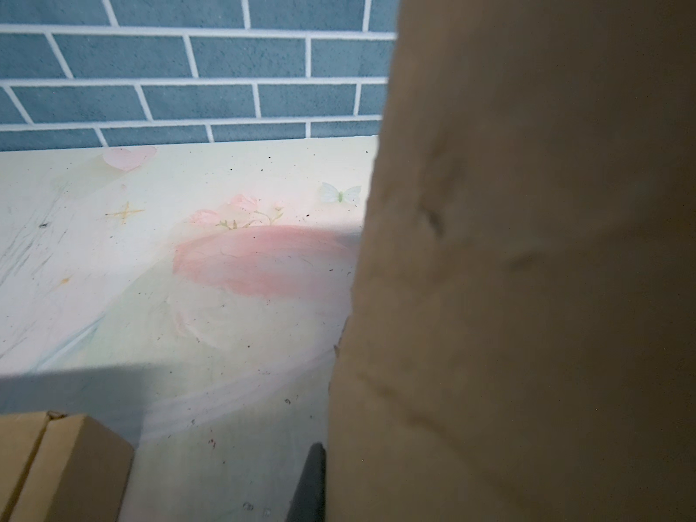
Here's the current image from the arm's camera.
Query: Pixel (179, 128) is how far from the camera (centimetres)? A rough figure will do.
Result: It's about 37 cm away.
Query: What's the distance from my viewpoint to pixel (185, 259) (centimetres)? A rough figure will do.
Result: 23 cm from the camera.
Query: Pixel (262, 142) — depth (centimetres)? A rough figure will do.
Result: It's about 36 cm away.
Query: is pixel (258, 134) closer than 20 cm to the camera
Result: Nope
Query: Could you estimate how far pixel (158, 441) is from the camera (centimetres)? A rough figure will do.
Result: Its depth is about 14 cm.
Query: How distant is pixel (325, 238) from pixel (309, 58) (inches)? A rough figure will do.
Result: About 9 in apart.
